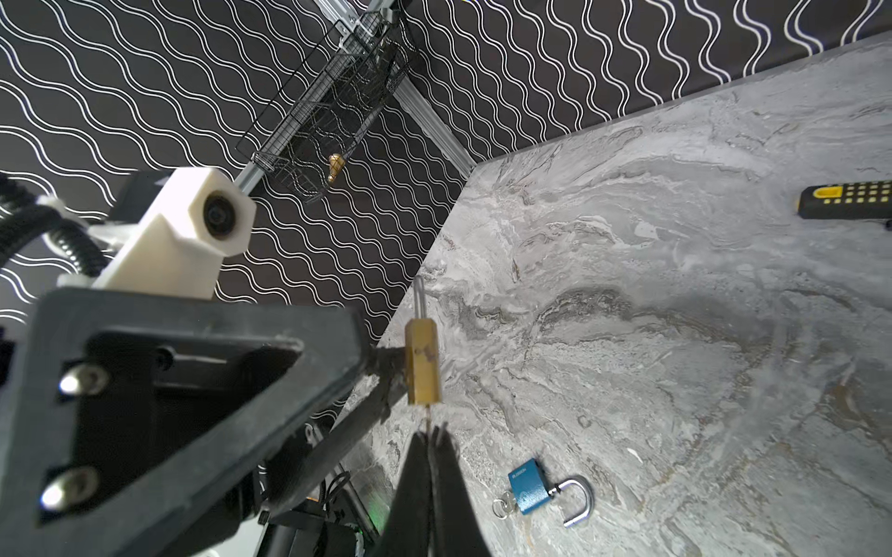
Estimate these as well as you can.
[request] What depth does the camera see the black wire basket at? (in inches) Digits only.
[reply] 25.7
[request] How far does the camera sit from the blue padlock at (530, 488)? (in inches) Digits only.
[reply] 12.5
